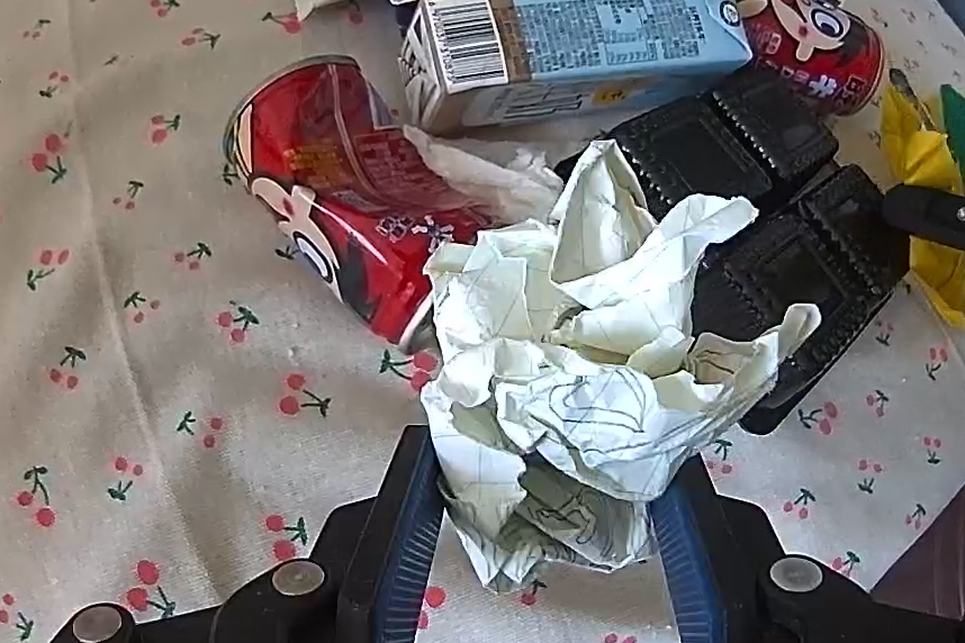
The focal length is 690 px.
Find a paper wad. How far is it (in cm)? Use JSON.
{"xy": [574, 391], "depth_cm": 9.3}
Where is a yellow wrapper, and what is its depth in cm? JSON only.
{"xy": [918, 153], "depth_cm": 25.0}
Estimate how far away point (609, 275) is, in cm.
10.1
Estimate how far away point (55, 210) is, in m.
0.185
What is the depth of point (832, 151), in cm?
25.3
